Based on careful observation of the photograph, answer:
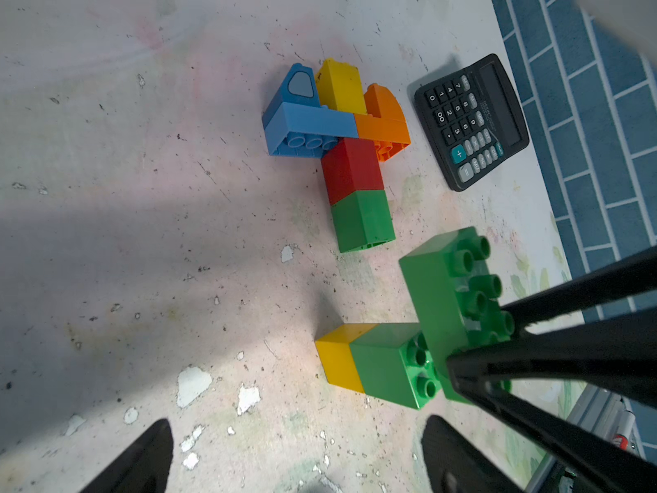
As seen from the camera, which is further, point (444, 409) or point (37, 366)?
point (444, 409)

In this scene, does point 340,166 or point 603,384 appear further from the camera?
point 340,166

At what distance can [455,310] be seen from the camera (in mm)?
113

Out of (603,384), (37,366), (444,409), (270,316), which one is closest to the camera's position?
(603,384)

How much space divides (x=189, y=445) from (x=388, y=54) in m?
0.380

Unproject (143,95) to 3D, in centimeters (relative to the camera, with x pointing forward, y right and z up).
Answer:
(16.3, -11.4, 8.6)

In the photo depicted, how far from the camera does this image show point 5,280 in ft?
0.359

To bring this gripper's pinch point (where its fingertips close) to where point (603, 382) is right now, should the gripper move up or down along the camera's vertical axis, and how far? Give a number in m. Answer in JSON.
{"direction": "up", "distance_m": 0.019}

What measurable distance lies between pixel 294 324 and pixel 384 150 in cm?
16.8

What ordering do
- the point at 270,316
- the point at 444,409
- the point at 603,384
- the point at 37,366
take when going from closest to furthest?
the point at 603,384, the point at 37,366, the point at 270,316, the point at 444,409

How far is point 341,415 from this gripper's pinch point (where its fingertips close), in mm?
125

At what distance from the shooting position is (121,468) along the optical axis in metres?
0.061

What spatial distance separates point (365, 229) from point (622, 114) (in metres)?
0.550

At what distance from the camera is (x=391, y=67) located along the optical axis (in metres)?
0.324

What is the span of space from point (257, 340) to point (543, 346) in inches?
5.60

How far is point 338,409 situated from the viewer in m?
0.199

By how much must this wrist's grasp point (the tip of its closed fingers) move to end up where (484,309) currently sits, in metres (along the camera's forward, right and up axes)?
(0.025, 0.072, 0.033)

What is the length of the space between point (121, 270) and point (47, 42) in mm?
123

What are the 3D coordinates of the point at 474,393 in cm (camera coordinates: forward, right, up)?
(11.4, 5.7, -5.5)

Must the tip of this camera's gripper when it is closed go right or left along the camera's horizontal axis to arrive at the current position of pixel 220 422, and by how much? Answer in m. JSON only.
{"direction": "left", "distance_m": 0.053}

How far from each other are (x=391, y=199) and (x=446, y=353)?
0.182 metres

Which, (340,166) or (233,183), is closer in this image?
(233,183)

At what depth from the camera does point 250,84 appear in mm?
210

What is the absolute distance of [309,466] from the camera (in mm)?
177

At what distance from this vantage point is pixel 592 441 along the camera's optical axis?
0.335 ft

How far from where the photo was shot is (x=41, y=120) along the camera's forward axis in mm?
130

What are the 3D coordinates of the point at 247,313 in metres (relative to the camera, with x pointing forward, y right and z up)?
(0.173, -0.054, -0.042)
